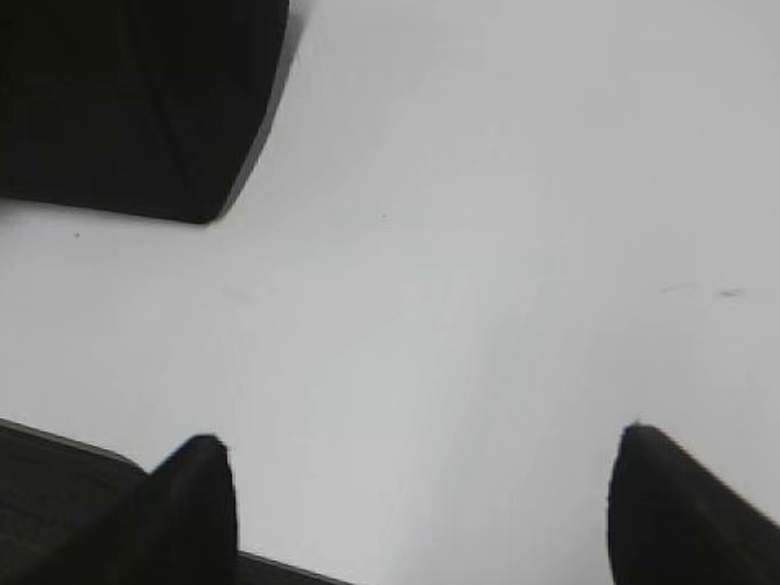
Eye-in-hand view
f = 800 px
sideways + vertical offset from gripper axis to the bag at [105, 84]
Shift 125 millimeters left and 28 millimeters up.
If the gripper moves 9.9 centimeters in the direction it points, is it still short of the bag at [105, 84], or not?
yes
